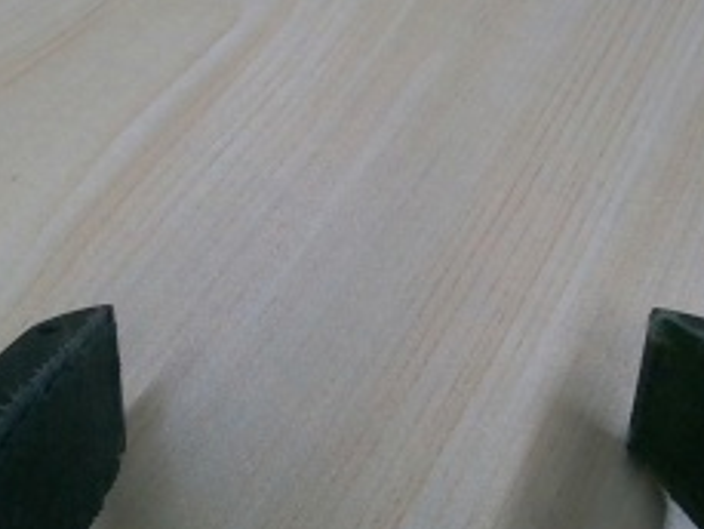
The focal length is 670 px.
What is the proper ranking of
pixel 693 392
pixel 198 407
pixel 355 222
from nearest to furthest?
1. pixel 693 392
2. pixel 198 407
3. pixel 355 222

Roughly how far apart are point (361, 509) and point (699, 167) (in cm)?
9.4

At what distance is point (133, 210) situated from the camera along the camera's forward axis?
12.3 cm

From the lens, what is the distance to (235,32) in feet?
0.490

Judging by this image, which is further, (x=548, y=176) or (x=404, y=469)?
(x=548, y=176)

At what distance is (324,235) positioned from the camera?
0.402 feet

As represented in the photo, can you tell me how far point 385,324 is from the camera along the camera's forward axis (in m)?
0.114

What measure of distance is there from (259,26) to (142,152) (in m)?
0.042

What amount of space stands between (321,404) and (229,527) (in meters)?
0.023

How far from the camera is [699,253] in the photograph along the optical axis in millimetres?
124

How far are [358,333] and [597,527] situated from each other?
4.7cm

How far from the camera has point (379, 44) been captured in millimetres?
149

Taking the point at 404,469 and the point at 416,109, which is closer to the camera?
the point at 404,469

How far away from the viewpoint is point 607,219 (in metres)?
0.127

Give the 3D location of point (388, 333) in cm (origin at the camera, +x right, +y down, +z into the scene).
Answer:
(0.6, 1.2, 11.3)

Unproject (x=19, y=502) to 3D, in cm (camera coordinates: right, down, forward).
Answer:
(-3.3, 2.3, 6.3)

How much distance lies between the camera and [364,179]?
0.425 feet

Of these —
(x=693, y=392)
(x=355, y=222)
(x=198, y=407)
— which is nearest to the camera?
(x=693, y=392)

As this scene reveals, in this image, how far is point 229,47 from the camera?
0.482ft

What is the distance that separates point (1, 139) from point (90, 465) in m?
0.082

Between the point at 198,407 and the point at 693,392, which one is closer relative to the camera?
the point at 693,392

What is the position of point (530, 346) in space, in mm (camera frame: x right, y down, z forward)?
(30, 14, 113)

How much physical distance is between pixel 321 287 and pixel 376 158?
0.031 metres
